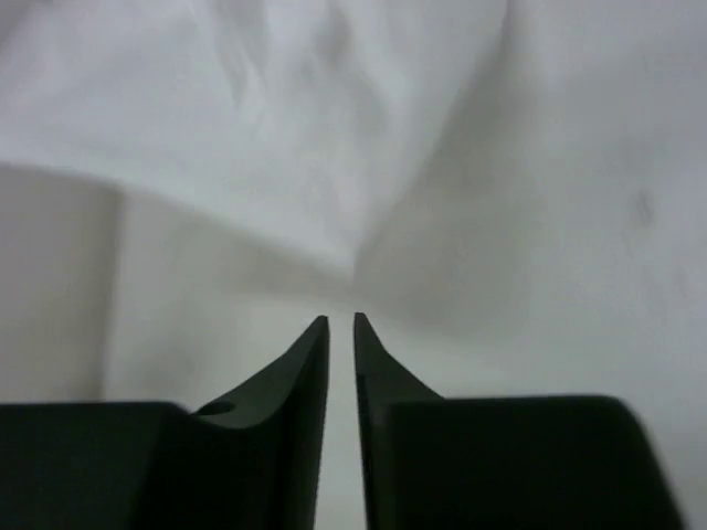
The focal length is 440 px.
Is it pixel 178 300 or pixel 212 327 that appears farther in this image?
pixel 178 300

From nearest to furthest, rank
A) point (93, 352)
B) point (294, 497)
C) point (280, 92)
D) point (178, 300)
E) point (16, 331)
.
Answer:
point (294, 497) → point (280, 92) → point (178, 300) → point (16, 331) → point (93, 352)

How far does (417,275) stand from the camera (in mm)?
320

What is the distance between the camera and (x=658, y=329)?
0.700 feet

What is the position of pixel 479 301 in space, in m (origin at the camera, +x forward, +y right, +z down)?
(0.282, 0.081, 0.021)

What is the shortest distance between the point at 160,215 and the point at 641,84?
2.076ft

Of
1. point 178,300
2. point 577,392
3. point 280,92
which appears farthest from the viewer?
point 178,300

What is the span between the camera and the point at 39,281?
0.674 m

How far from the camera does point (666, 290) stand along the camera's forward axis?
21.4cm

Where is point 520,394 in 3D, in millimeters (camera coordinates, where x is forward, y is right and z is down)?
(254, 97, 74)

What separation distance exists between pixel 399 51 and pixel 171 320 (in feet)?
1.441

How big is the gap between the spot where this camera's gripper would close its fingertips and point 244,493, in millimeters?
94

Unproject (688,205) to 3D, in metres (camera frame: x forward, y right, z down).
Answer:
(0.213, 0.166, -0.031)

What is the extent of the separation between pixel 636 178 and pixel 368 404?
22.6cm

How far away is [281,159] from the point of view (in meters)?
0.467

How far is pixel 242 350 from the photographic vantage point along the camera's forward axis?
0.458 metres

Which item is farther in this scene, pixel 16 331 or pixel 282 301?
pixel 16 331

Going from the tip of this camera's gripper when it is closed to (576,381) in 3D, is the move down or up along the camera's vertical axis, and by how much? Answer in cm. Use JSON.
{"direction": "down", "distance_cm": 4.2}

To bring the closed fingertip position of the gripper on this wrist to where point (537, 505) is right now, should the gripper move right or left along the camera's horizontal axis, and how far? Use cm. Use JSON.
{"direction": "right", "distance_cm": 1.7}

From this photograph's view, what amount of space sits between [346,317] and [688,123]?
0.255 m

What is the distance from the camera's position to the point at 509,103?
29.1cm

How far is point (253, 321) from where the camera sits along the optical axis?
452 millimetres

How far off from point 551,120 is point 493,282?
107 mm

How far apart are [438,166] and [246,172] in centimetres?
27.0

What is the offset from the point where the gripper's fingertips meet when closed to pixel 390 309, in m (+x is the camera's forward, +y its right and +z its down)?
(0.181, 0.032, 0.012)

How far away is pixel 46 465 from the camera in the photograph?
1.23 inches

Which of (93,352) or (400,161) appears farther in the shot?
(93,352)
